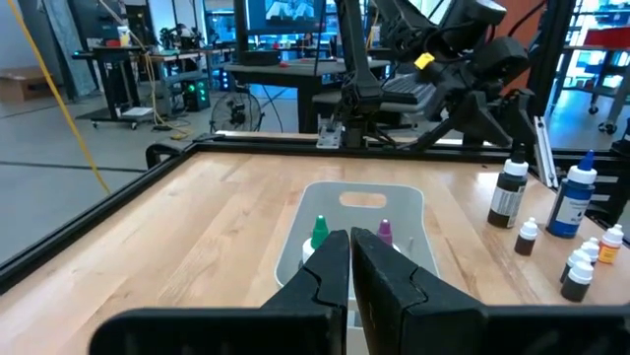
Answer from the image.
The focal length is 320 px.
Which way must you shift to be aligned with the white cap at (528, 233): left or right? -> right
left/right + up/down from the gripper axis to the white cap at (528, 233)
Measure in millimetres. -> 252 mm right and 141 mm down
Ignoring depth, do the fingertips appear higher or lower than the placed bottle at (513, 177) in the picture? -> lower
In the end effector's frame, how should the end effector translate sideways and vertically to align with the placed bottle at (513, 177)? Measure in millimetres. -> 254 mm right and 88 mm down
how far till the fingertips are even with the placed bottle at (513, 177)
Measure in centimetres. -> 30.9 cm
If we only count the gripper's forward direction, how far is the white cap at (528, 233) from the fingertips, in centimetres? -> 25.4 cm
